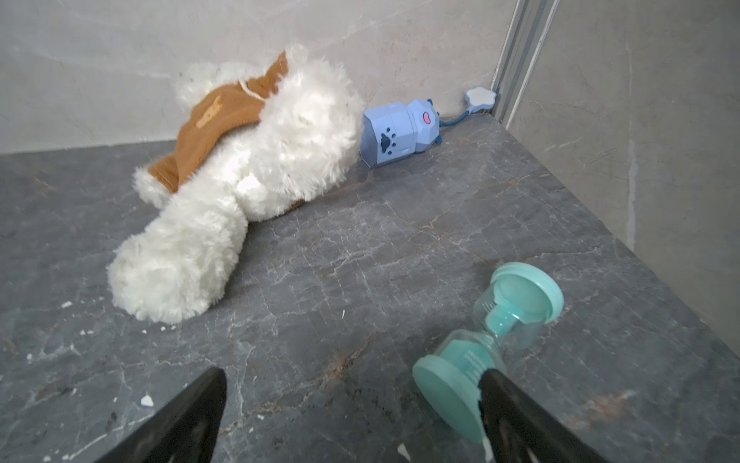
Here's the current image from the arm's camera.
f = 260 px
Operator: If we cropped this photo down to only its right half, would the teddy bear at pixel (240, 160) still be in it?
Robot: No.
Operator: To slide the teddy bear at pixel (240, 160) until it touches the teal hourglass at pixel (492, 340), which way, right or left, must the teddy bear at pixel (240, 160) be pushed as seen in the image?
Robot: Right.
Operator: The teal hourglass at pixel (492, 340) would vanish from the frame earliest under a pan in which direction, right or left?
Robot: Left.
